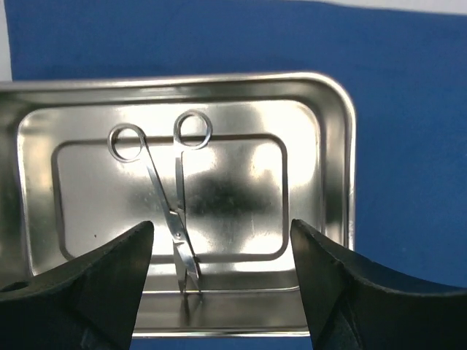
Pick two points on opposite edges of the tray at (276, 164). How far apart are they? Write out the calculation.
Actual span ≈ 15.9 cm
Edges: (177, 78), (177, 336)
Span in pixels = 336 - 78 = 258 px
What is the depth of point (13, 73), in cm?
20.2
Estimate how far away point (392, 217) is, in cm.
20.6
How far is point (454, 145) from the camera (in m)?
0.200
